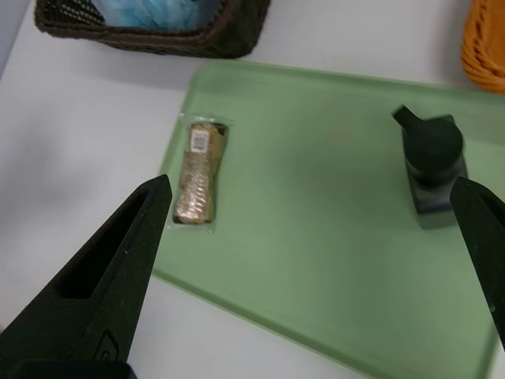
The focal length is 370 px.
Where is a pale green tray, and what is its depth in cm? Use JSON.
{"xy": [318, 260], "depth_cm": 35.6}
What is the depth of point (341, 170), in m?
0.36
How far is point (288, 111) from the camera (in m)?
0.40
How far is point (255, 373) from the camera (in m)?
0.36
